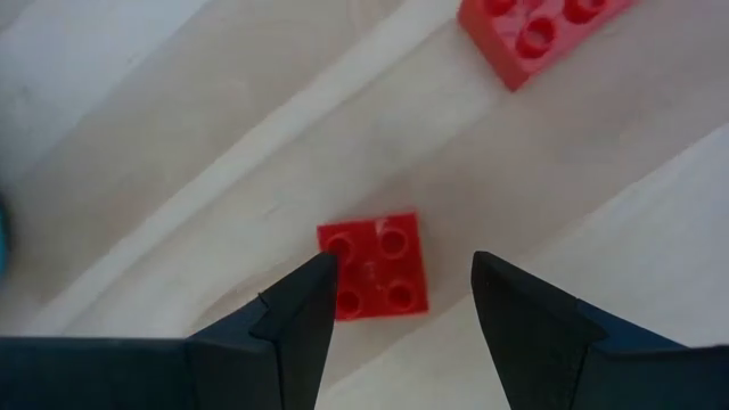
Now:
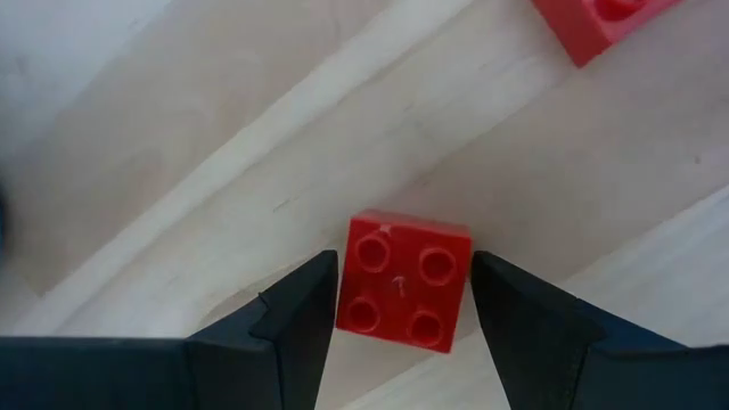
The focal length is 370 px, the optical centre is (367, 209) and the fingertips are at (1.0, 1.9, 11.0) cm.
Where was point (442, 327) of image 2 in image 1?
[413, 291]
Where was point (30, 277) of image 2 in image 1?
[32, 288]
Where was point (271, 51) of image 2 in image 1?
[257, 80]
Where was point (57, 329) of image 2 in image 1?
[61, 332]
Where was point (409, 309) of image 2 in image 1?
[382, 285]
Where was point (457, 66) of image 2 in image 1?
[414, 91]
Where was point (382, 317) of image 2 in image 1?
[363, 299]
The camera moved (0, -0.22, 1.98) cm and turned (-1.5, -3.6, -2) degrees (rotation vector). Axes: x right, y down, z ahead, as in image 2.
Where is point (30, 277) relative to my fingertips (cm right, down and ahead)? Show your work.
Match in image 1: (32, 288)
Lens distortion: small
Without the rotation = (32, 288) rotated by (1.5, 3.6, 2) degrees = (71, 263)
Disparity in x = 71 − 30 = 41 px
Pixels from centre = 71 − 367 = -296 px
Depth = (focal length × move right − pixels from centre × move ahead) ÷ disparity = (370 × 0 − (-296) × 1.98) ÷ 41 = (0 − (-586.08)) ÷ 41 = 586.08 ÷ 41 = 14.3 cm
Right of the camera ≈ -13.2 cm
Down from the camera ≈ 2.7 cm
From the fingertips = (right, down, depth) − fingertips = (-13.2, 2.7, 14.3) − (1.0, 1.9, 11.0) = (-14.2, 0.8, 3.3) cm
Would the fingertips close on that exact spot? no
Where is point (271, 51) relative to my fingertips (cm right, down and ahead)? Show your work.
Match in image 1: (257, 80)
Lens distortion: small
Without the rotation = (257, 80) rotated by (1.5, 3.6, 2) degrees = (286, 68)
Disparity in y = 68 − 51 = 17 px
Pixels from centre = 68 − 209 = -141 px
Depth = (focal length × move down − pixels from centre × move ahead) ÷ disparity = (370 × (-0.22) − (-141) × 1.98) ÷ 17 = (-81.4 − (-279.18)) ÷ 17 = 197.78 ÷ 17 = 11.6 cm
Right of the camera = (x − centre x) × depth ÷ focal length = (271 − 367) × 11.6 ÷ 370 = -3.0 cm
Down from the camera = (y − centre y) × depth ÷ focal length = (51 − 209) × 11.6 ÷ 370 = -5.0 cm
From the fingertips = (right, down, depth) − fingertips = (-3.0, -5.0, 11.6) − (1.0, 1.9, 11.0) = (-4.0, -6.9, 0.6) cm
Would the fingertips close on that exact spot? no
